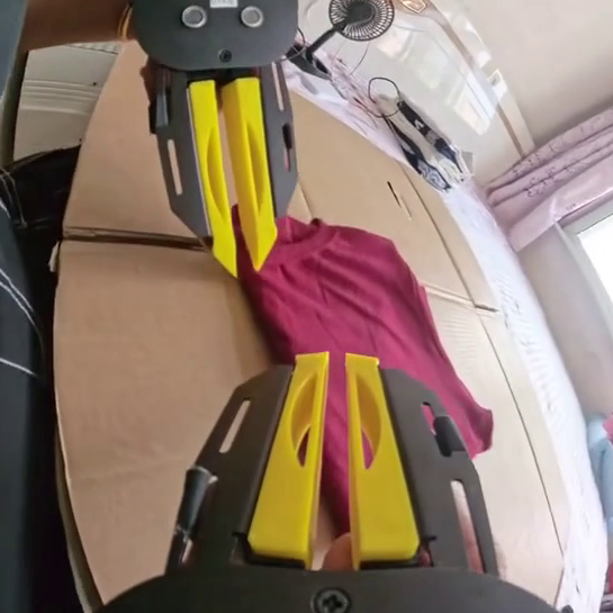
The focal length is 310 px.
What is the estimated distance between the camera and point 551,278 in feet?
7.599

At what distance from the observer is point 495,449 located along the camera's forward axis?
1.662ft

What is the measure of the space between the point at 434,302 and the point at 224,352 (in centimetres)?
49.6

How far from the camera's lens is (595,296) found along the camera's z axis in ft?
6.624

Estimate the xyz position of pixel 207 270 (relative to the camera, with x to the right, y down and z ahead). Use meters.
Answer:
(-0.098, -0.037, 0.309)

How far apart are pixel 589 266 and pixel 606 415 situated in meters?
1.357

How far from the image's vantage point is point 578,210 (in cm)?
234.8

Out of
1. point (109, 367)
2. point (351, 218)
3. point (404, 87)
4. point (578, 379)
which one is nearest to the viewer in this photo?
point (109, 367)

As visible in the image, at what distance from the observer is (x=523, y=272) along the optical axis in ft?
7.573

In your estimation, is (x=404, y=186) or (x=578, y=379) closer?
(x=404, y=186)

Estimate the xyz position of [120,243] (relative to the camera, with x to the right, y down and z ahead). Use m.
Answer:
(-0.170, -0.063, 0.265)

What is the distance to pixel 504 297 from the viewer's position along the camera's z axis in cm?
135.6

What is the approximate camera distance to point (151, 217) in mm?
297

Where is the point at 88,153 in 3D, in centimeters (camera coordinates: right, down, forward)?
(-24.0, -17.7, 28.7)

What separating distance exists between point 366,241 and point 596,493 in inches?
94.81

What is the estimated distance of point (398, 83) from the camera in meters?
1.483

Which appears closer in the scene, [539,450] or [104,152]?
[104,152]

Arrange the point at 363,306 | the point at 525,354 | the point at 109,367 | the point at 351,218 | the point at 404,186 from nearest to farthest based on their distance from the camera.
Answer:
the point at 109,367 < the point at 363,306 < the point at 351,218 < the point at 404,186 < the point at 525,354

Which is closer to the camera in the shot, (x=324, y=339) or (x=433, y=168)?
(x=324, y=339)

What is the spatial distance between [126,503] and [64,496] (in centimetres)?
4.2

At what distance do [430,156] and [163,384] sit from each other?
145.3 cm

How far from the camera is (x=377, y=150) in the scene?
98.9 cm

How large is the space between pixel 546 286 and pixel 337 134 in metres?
2.568
